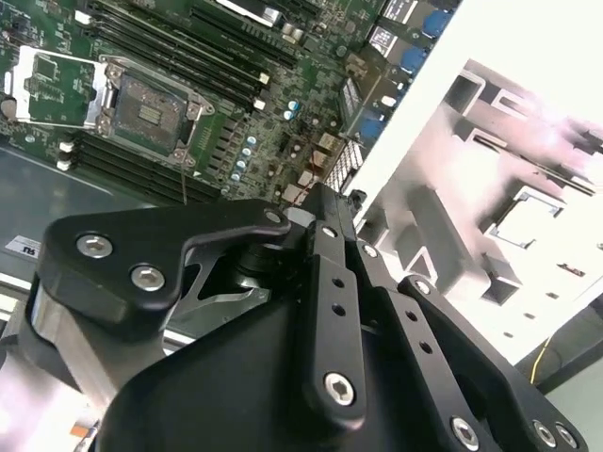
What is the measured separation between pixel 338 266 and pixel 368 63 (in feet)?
0.63

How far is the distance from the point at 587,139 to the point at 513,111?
0.302ft

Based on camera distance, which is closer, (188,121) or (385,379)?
(385,379)

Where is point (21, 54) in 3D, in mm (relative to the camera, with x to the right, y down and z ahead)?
(-202, -123, 267)

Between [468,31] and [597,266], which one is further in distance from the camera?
[597,266]

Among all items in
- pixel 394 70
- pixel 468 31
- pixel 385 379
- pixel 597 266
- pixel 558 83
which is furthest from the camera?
pixel 597 266

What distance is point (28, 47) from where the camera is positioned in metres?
0.27

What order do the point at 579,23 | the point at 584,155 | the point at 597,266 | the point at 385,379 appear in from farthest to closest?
1. the point at 597,266
2. the point at 584,155
3. the point at 579,23
4. the point at 385,379

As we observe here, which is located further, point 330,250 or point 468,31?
point 468,31

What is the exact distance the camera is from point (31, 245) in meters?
0.28

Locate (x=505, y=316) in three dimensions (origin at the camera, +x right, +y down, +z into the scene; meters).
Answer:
(0.266, 0.121, 0.479)

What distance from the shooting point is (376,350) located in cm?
8.9

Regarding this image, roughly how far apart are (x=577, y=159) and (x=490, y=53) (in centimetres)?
14.1

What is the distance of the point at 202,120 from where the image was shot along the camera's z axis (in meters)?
0.34

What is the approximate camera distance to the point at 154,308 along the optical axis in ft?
0.23

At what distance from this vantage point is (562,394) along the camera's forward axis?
1730 mm

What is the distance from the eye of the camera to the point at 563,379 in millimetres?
1731

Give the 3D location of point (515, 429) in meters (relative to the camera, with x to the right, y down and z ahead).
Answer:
(0.048, 0.046, 0.081)

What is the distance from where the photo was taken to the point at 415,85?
0.562 ft

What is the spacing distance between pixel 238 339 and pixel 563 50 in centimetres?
37.5

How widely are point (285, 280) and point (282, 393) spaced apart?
1.97 inches

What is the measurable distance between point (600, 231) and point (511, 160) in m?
0.15

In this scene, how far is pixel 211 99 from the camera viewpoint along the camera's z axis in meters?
0.33
